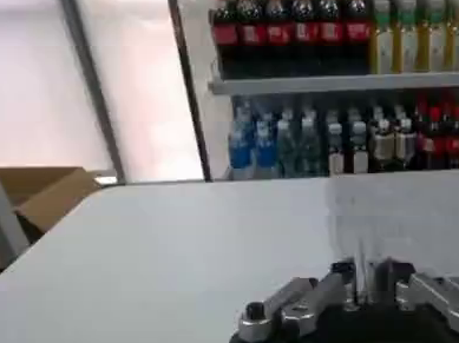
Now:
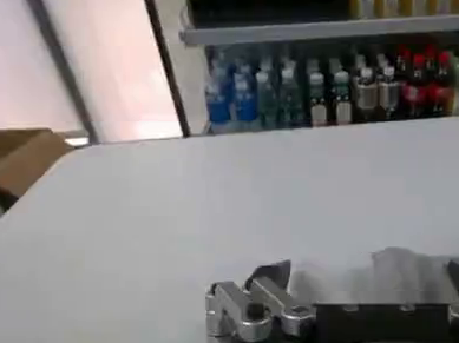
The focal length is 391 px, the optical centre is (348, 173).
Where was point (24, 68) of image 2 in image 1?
[65, 112]
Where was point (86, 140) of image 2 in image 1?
[115, 179]
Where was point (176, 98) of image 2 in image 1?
[200, 143]
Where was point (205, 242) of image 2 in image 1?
[210, 283]
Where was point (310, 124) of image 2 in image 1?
[328, 172]
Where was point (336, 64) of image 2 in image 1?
[355, 115]
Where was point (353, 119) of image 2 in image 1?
[370, 168]
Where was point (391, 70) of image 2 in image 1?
[408, 121]
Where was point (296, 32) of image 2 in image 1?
[318, 84]
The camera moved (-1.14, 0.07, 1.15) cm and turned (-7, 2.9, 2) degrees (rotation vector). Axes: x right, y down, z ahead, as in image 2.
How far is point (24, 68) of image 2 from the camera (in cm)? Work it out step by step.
Match in image 1: (65, 112)
Lens distortion: small
Corrected for the turn = (65, 112) rotated by (7, -2.9, -2) degrees = (23, 69)
Parallax in x = 23 - 24 = -1 px, too small to triangulate
Depth by eye ≈ 159.5 cm
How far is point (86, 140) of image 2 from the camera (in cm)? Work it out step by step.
Match in image 1: (115, 179)
Lens distortion: small
Corrected for the turn = (115, 179) rotated by (7, -2.9, -2) degrees = (86, 139)
Parallax in y = 139 - 140 = -1 px, too small to triangulate
Depth by eye ≈ 178.4 cm
